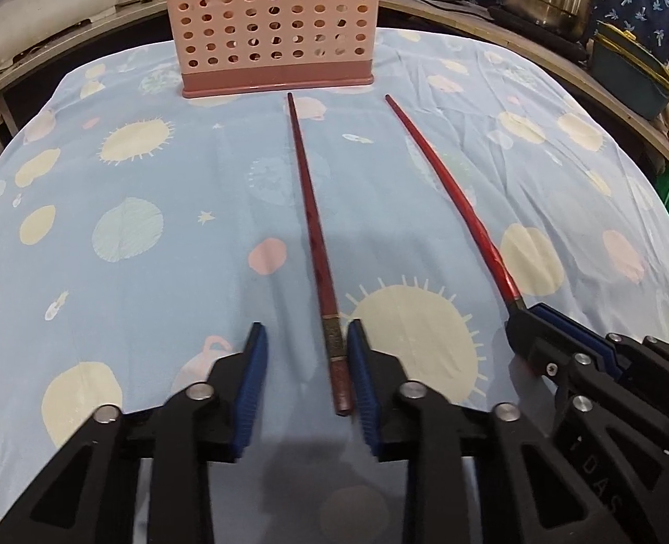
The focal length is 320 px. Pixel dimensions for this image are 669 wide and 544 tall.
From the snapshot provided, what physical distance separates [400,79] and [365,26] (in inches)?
2.87

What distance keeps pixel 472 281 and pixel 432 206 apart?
52mm

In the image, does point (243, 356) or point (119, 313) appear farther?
point (119, 313)

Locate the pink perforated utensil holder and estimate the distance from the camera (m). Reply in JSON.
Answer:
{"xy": [273, 23], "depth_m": 0.206}

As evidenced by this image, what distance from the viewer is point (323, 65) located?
0.246 metres

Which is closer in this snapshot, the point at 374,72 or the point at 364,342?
the point at 364,342

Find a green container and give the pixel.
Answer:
[633, 70]

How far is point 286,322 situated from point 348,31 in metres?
0.249

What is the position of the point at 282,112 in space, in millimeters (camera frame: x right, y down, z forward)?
(-39, -124, 226)

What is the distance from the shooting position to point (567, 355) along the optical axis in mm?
99

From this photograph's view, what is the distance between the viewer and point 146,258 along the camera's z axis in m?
0.145

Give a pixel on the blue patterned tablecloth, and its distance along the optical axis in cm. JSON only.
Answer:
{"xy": [122, 274], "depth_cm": 13.7}

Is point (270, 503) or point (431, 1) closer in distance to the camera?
point (270, 503)

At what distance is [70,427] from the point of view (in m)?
0.090

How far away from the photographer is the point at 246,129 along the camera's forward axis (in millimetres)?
211

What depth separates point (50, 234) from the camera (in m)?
0.144

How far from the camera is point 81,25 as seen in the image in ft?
1.216

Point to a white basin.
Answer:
[43,13]

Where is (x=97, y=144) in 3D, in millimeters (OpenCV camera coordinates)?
(-196, -104, 198)

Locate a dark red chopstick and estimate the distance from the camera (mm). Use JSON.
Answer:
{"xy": [309, 217], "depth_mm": 166}

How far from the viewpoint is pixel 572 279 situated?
154mm
